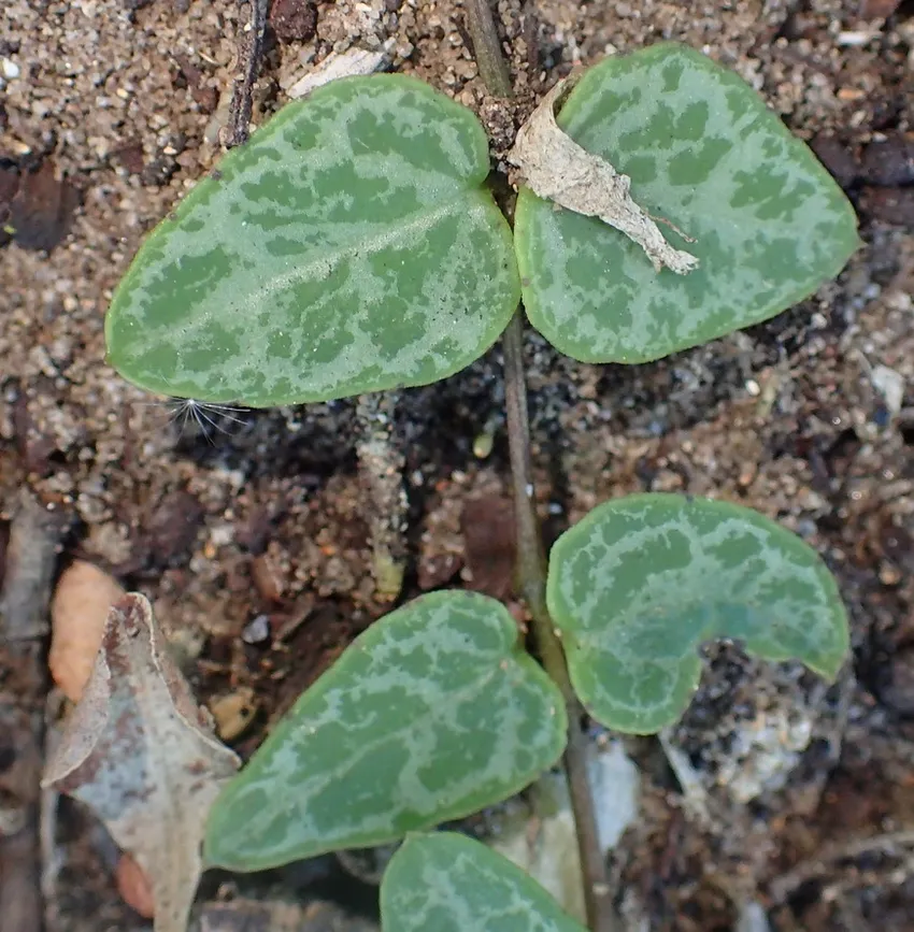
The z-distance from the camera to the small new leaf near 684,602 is 78 millimeters.
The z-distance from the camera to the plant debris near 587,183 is 74 millimeters.
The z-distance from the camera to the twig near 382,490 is 82 millimeters.
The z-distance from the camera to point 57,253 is 80 millimeters.
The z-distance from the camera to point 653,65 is 75 millimeters.
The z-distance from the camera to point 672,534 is 77 millimeters.
